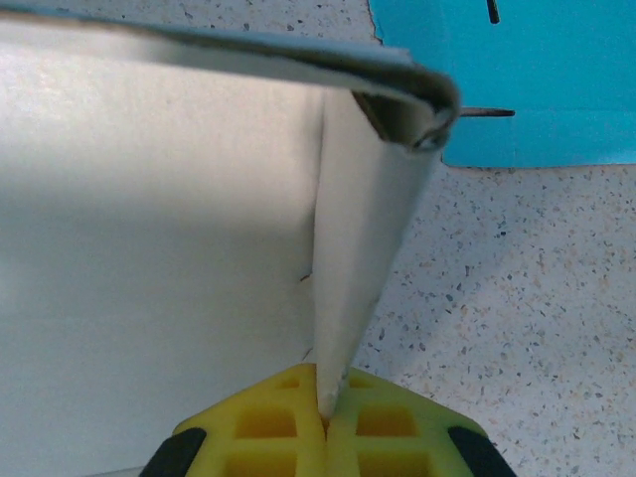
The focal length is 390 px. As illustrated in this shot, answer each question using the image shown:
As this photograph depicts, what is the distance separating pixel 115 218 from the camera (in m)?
0.13

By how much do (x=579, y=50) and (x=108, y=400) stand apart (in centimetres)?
25.9

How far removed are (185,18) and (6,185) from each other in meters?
0.10

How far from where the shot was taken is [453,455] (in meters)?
0.06

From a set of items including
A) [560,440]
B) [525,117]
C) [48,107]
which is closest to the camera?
[48,107]

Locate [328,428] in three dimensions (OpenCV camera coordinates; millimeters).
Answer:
(1, 31, 64)

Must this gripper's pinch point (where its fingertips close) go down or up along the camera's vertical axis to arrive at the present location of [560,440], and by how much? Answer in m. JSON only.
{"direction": "down", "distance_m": 0.049}

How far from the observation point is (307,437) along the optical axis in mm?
61

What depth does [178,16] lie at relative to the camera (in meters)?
0.17

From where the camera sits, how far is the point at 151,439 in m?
0.13

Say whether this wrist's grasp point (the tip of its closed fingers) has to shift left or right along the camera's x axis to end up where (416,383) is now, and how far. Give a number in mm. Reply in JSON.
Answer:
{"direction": "right", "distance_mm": 37}

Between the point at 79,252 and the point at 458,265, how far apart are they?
5.74 inches

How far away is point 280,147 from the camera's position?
0.442ft

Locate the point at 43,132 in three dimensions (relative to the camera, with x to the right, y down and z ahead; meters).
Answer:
(-0.088, -0.035, 0.122)

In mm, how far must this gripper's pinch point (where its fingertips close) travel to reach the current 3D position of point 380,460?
35

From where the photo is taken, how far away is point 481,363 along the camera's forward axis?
0.16 m

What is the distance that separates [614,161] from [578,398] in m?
0.12

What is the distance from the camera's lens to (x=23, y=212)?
0.12m

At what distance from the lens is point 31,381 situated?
0.12 meters

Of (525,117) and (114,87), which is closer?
(114,87)

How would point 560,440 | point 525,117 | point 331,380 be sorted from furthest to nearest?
point 525,117 → point 560,440 → point 331,380

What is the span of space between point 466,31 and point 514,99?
0.04 m

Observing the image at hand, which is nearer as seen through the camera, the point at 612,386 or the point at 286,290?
the point at 286,290

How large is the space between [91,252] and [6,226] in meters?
0.03

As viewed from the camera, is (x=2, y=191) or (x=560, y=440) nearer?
(x=2, y=191)

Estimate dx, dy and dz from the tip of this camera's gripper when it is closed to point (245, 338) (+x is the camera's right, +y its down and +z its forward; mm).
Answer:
(-27, -1, 43)

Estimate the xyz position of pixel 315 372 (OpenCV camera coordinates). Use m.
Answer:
(-0.001, 0.029, 0.088)
